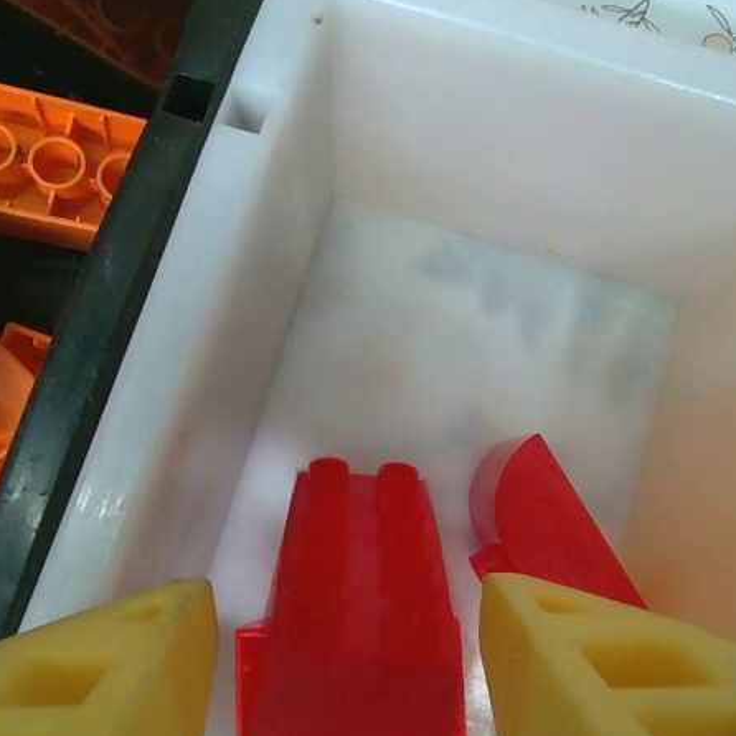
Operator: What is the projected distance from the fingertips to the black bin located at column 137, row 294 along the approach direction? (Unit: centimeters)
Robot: About 2.1 cm.
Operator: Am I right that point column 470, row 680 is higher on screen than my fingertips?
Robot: No.
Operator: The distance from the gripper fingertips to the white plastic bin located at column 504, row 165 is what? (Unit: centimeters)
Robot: About 9.9 cm.
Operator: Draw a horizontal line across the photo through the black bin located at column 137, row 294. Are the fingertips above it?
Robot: No.
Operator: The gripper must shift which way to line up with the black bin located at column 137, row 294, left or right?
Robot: Left.
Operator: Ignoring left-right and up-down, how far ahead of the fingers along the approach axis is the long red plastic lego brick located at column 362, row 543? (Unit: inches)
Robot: About 0.8 in.
